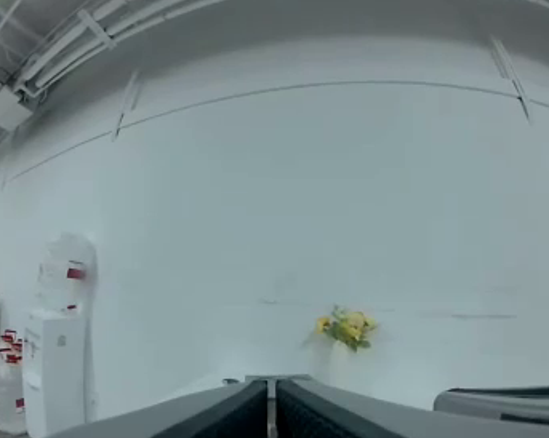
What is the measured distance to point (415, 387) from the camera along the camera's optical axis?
64.2 centimetres

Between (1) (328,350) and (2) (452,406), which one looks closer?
(2) (452,406)

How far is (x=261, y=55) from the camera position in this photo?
1.405m

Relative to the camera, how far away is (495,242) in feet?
2.426

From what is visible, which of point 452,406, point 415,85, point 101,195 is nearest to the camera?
point 452,406

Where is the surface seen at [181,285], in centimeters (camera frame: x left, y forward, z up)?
(41.9, 101.2, -28.9)

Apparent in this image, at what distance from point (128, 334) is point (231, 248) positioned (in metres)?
0.706

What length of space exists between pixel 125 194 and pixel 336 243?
121.4 cm

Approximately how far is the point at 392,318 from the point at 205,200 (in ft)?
3.078

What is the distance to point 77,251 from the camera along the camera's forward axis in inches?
45.51

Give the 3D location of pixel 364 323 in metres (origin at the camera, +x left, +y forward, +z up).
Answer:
(-0.303, 0.726, -0.341)

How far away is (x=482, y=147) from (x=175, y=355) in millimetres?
1635

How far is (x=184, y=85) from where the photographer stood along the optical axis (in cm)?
150.3

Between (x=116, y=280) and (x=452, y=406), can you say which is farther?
(x=116, y=280)

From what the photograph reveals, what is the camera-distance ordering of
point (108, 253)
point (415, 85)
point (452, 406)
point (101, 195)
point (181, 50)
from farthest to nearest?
point (181, 50) > point (101, 195) > point (108, 253) > point (415, 85) > point (452, 406)

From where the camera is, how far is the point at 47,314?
921 millimetres

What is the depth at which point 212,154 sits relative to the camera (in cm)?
121.4

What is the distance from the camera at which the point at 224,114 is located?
1292 millimetres

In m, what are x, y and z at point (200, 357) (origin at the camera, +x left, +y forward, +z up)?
(0.314, 0.876, -0.571)

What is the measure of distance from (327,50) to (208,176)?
0.983 metres

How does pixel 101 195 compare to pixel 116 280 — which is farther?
pixel 101 195

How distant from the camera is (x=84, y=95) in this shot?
6.744ft

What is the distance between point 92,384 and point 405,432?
1665mm
